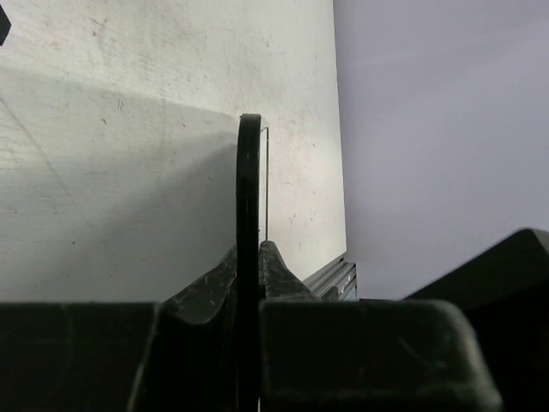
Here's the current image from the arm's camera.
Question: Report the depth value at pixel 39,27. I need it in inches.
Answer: Pixel 39,27 sits about 7.2 in away.

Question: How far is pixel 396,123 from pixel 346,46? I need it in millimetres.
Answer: About 230 mm.

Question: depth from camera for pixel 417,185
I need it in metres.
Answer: About 0.790 m from the camera.

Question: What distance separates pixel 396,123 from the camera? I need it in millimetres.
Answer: I'd say 798 mm.

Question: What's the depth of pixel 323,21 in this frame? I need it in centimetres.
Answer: Around 71.8 cm.

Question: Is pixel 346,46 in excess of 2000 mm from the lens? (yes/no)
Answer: No.

